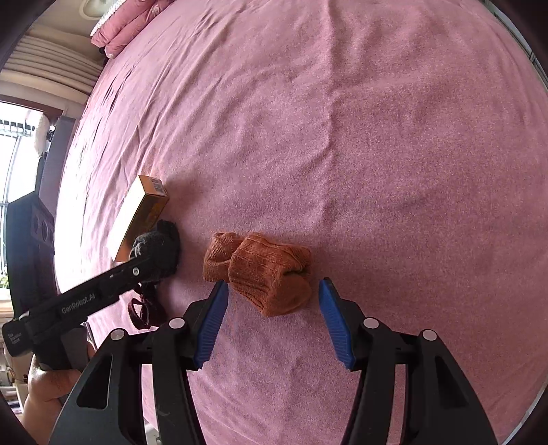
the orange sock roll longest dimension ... 0.076m
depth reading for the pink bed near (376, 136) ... 0.130m
